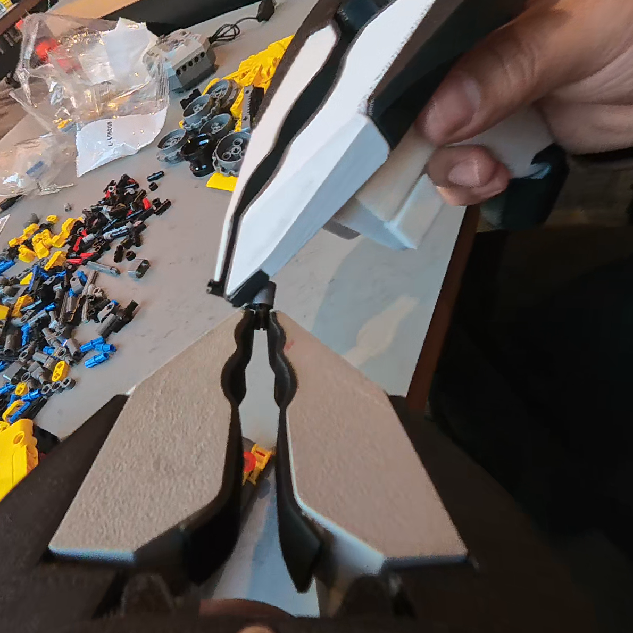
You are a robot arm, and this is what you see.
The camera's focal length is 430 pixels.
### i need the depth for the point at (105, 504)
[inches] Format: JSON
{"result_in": 2.5}

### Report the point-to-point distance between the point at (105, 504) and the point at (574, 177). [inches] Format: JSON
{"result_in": 52.0}

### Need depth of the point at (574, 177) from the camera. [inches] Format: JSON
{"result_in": 45.9}

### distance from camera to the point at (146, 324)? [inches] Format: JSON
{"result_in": 10.3}

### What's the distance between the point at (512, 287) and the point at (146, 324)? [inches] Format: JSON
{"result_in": 10.2}

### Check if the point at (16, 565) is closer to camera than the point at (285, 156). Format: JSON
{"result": true}

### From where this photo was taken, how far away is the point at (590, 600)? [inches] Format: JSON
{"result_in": 9.2}

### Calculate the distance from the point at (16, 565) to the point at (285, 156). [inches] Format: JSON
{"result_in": 4.8}

